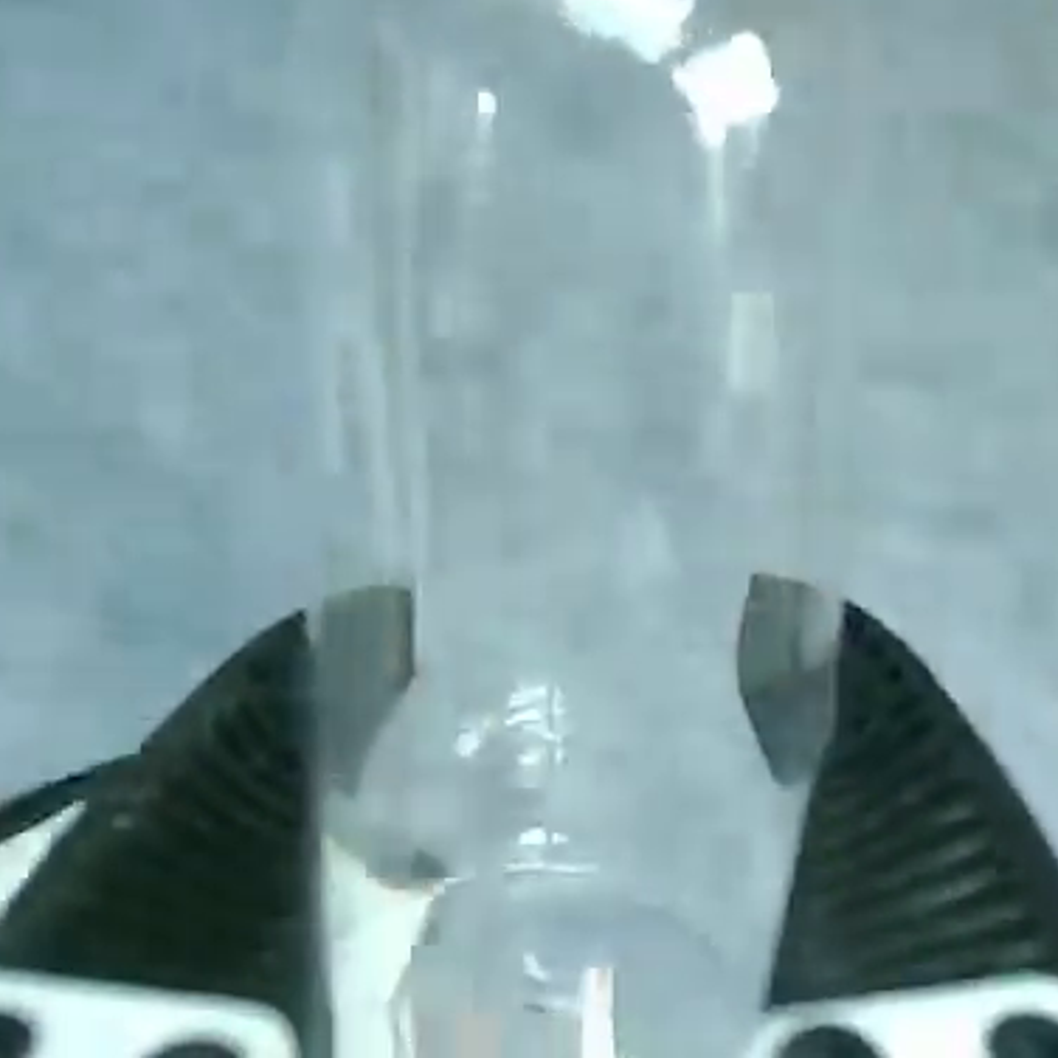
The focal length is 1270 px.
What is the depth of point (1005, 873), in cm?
8.7
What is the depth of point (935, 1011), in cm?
7.9
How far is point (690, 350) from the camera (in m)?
0.203
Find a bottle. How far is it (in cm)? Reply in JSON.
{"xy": [575, 108], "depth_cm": 19.3}
